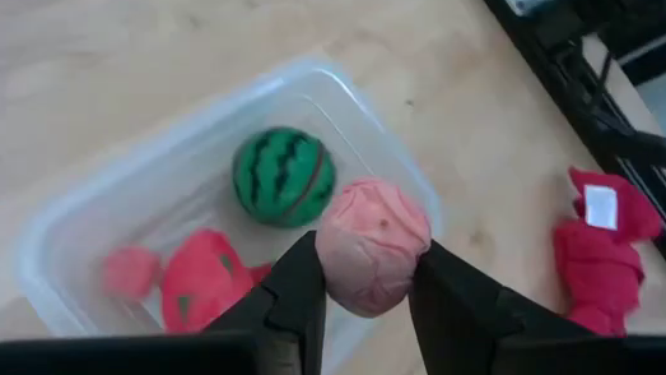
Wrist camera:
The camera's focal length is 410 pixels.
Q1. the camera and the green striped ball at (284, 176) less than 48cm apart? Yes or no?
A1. Yes.

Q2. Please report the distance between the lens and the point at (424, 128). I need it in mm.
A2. Estimated at 358mm.

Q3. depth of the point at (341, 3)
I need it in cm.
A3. Somewhere near 35.6cm.

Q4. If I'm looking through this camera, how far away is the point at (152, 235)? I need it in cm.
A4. 23.6cm from the camera.

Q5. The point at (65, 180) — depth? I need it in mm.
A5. Somewhere near 226mm.

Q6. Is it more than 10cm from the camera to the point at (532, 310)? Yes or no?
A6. No.

